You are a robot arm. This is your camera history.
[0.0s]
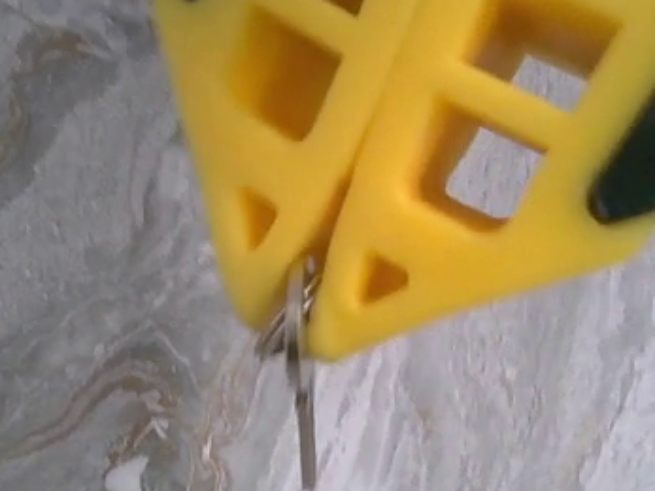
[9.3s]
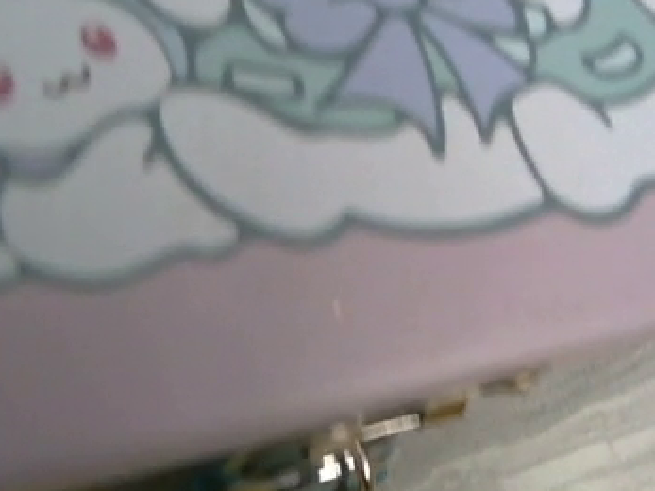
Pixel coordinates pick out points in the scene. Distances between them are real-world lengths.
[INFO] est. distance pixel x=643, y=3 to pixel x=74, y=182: 1.9 in
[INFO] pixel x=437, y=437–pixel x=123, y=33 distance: 3.8 in
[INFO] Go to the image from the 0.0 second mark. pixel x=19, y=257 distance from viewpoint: 13.0 in
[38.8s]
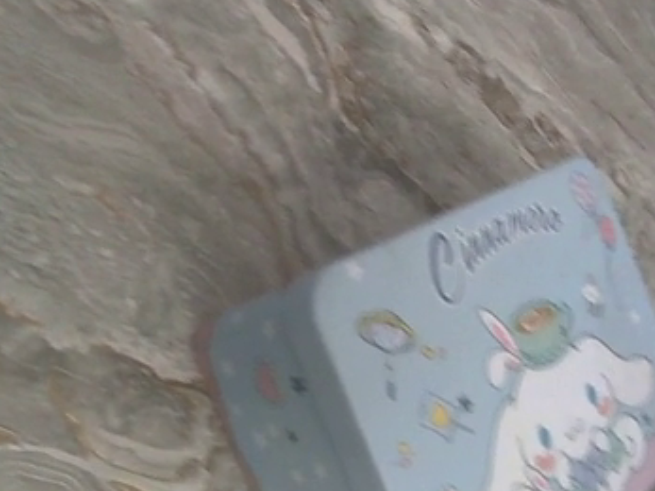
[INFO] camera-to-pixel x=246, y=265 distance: 11.2 in
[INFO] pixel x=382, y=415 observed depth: 8.2 in
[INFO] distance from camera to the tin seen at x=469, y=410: 9.0 in
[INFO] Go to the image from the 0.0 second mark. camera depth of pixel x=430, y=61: 2.5 in
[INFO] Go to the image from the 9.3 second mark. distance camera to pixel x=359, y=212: 1.9 in
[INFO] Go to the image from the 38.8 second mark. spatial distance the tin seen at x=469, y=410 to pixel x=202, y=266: 4.3 in
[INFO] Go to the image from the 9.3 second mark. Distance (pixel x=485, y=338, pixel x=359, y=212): 0.5 in
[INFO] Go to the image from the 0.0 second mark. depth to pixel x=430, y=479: 11.5 in
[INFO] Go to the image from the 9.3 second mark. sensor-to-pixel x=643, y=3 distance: 2.5 in
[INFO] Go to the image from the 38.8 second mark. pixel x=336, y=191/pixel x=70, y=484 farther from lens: Pixel x=336, y=191
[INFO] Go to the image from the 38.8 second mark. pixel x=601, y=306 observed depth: 11.4 in
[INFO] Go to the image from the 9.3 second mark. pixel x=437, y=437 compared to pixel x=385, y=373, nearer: Pixel x=385, y=373
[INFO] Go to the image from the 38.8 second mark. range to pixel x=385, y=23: 14.8 in
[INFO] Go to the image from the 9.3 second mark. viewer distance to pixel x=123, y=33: 1.8 in
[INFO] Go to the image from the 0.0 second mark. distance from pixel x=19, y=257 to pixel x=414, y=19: 12.0 in
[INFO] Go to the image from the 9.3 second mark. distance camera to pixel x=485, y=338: 1.9 in
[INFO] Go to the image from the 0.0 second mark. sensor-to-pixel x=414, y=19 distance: 2.5 in
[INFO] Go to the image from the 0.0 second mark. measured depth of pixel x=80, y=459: 12.3 in
